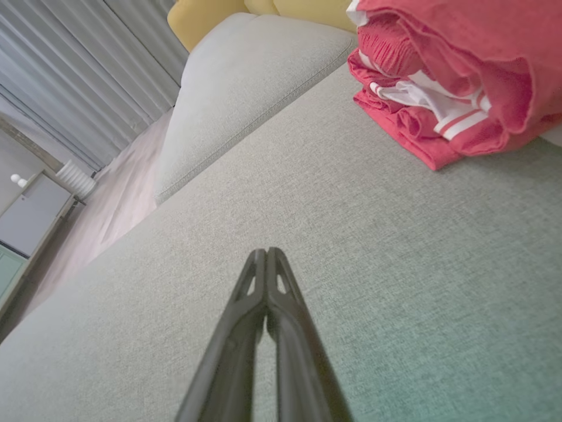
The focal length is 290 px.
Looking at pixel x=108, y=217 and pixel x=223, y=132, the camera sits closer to pixel x=223, y=132.
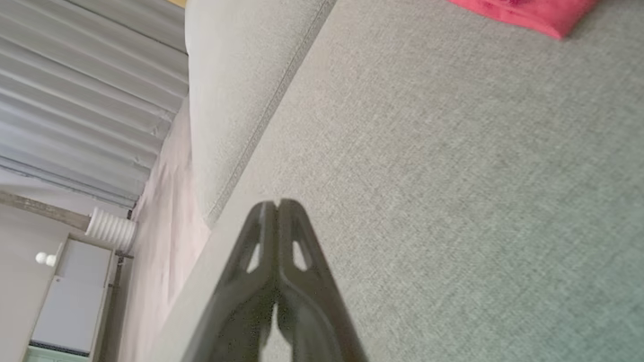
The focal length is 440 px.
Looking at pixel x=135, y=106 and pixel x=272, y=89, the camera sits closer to pixel x=272, y=89.
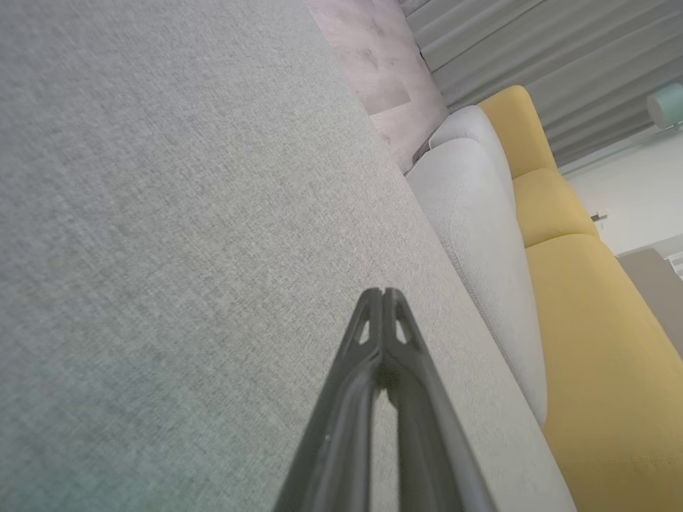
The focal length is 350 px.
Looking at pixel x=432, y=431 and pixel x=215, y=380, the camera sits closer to pixel x=432, y=431.
